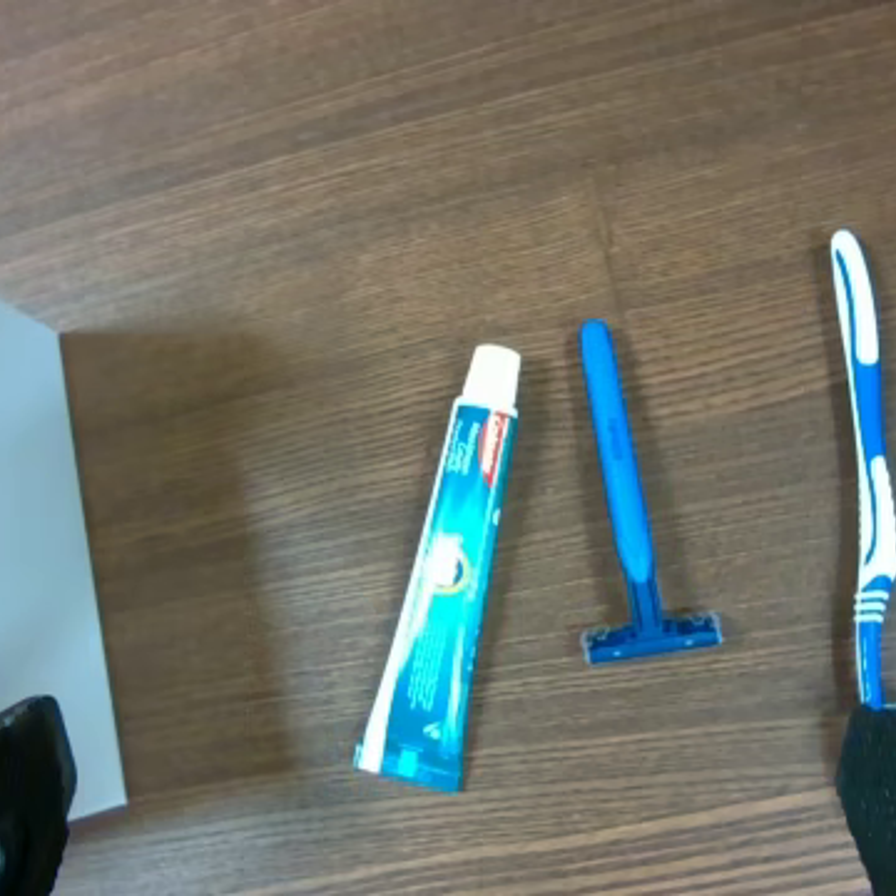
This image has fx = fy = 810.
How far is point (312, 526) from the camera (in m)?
0.289
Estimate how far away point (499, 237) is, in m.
0.304
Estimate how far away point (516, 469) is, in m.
0.281
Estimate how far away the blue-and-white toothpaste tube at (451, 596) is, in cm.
26.3
